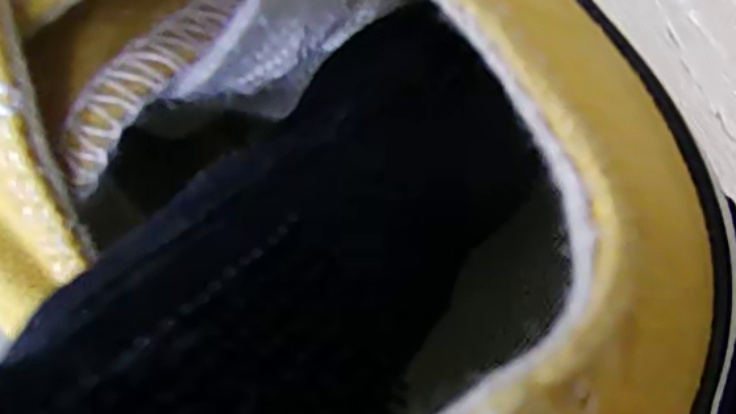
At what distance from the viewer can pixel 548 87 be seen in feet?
0.252

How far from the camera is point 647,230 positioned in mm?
74

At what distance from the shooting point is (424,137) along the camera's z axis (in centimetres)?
7.8

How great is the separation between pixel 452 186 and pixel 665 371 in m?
0.030

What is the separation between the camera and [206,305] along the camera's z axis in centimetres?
6.6

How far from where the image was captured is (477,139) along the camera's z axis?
0.080m

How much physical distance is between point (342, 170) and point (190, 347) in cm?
2.2

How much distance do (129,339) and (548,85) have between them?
47 millimetres

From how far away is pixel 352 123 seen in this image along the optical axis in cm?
7.7

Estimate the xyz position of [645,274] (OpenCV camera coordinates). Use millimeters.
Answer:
(30, 7, 73)

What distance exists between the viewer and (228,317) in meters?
0.066

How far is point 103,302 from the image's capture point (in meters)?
0.067

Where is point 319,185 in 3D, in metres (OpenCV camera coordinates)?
(-0.004, -0.002, 0.073)

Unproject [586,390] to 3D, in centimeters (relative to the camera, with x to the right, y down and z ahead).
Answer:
(2.2, 1.8, 6.8)

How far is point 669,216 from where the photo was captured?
2.98 inches

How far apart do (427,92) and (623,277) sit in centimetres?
2.9
